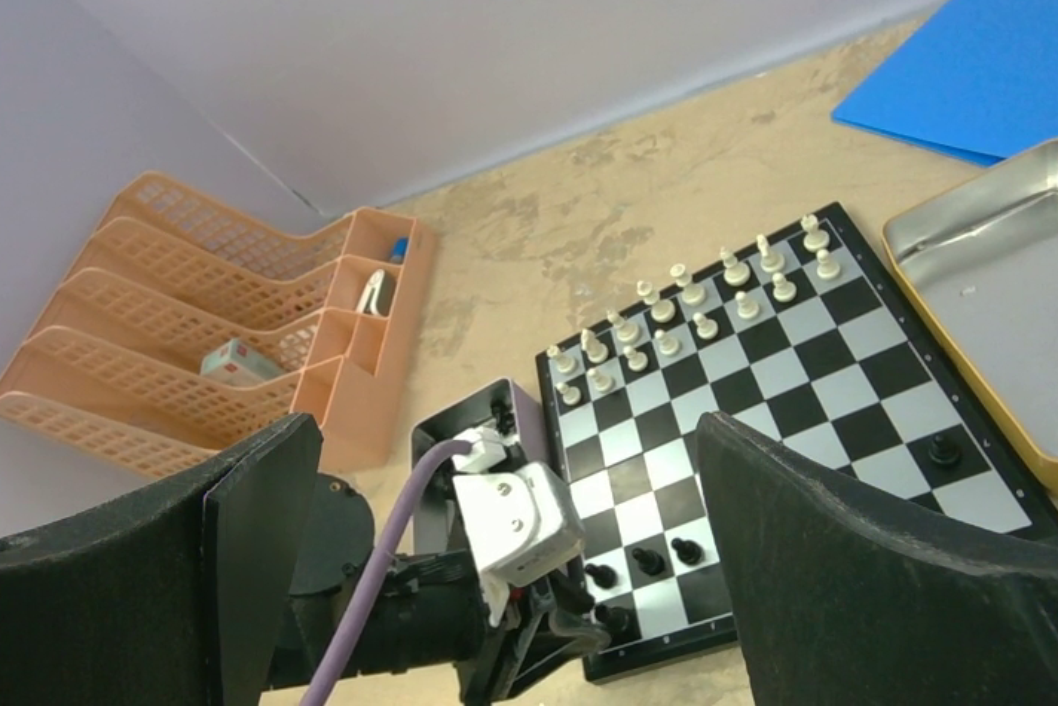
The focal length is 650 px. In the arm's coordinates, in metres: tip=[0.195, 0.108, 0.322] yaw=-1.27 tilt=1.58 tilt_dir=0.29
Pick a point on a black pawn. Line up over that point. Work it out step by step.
Black pawn: pixel (651, 564)
Going straight down, the gripper lands at: (829, 679)
Gap right in the picture ≈ -0.088 m
Gap up in the picture ≈ 0.083 m
Picture right, in the arm's axes = (cos(yaw), sin(yaw)) = (cos(-1.27), sin(-1.27)) = (0.296, -0.955)
Picture up, in the arm's axes = (-sin(yaw), cos(yaw)) = (0.955, 0.296)
Move = gap right × picture right + gap up × picture up = -0.088 × (0.296, -0.955) + 0.083 × (0.955, 0.296) = (0.053, 0.109) m
Goal = tip + move = (0.195, 0.108) + (0.053, 0.109) = (0.248, 0.217) m
Distance to move = √(0.053² + 0.109²) = 0.121 m
Lined up before the move (within 0.02 m)? 0.121 ≥ 0.02, so no
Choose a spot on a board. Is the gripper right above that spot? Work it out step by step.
Board: pixel (831, 372)
Going straight down, the gripper lands at: (829, 679)
Gap right in the picture ≈ 0.056 m
Gap up in the picture ≈ 0.181 m
Picture right, in the arm's axes = (cos(yaw), sin(yaw)) = (cos(-1.27), sin(-1.27)) = (0.296, -0.955)
Picture up, in the arm's axes = (-sin(yaw), cos(yaw)) = (0.955, 0.296)
Move = gap right × picture right + gap up × picture up = 0.056 × (0.296, -0.955) + 0.181 × (0.955, 0.296) = (0.189, 0.000) m
Goal = tip + move = (0.195, 0.108) + (0.189, 0.000) = (0.384, 0.108) m
Distance to move = √(0.189² + 0.000²) = 0.189 m
Lined up (within 0.02 m)? 0.189 ≥ 0.02, so no
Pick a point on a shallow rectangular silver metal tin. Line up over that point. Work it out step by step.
Shallow rectangular silver metal tin: pixel (1011, 251)
Going straight down, the gripper lands at: (829, 679)
Gap right in the picture ≈ 0.182 m
Gap up in the picture ≈ 0.232 m
Picture right, in the arm's axes = (cos(yaw), sin(yaw)) = (cos(-1.27), sin(-1.27)) = (0.296, -0.955)
Picture up, in the arm's axes = (-sin(yaw), cos(yaw)) = (0.955, 0.296)
Move = gap right × picture right + gap up × picture up = 0.182 × (0.296, -0.955) + 0.232 × (0.955, 0.296) = (0.275, -0.105) m
Goal = tip + move = (0.195, 0.108) + (0.275, -0.105) = (0.470, 0.003) m
Distance to move = √(0.275² + (-0.105)²) = 0.294 m
Lined up before the move (within 0.02 m)? 0.294 ≥ 0.02, so no
